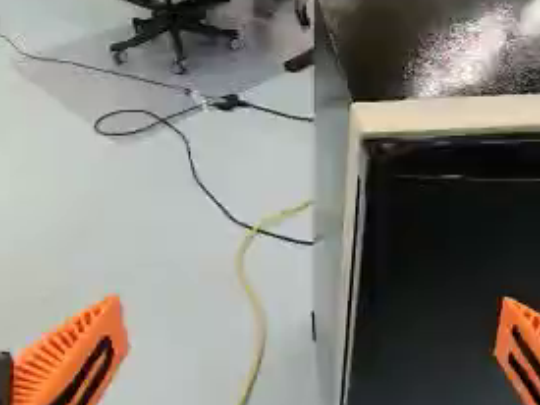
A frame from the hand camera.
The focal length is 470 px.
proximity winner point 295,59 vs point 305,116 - Point 305,116
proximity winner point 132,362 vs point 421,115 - Point 421,115
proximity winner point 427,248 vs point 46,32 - Point 427,248
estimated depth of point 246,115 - 6.5 ft
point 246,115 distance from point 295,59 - 1.9 ft
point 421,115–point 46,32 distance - 9.7 ft
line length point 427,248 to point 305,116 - 5.3 ft
